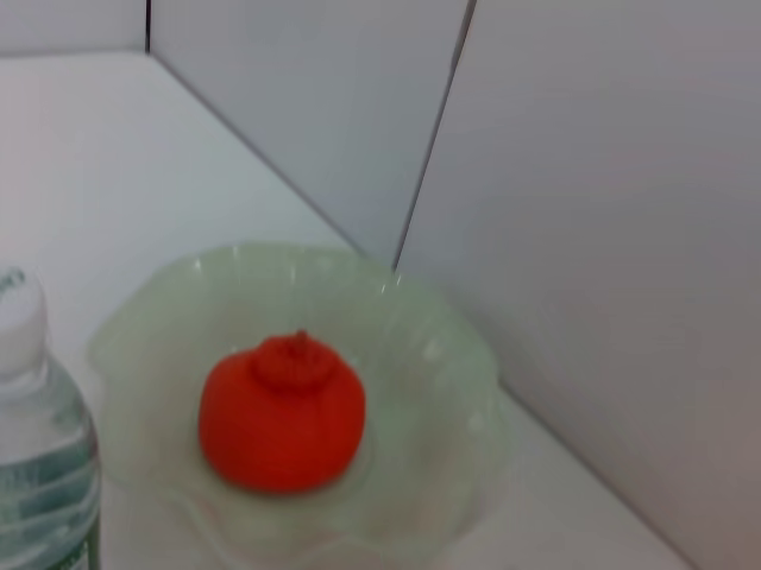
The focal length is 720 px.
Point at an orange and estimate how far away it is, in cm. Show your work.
Location: (281, 412)
Edge pixels: (200, 412), (364, 412)
Span in the image = 364 - 200 = 164 px
Real span ≈ 8.4 cm
Depth = focal length * real span / span in the image = 720 * 8.4 / 164 = 36.9 cm
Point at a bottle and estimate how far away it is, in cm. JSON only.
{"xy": [36, 447], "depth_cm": 21.8}
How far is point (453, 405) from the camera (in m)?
0.41
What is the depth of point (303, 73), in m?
0.56
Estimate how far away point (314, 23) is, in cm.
53.3
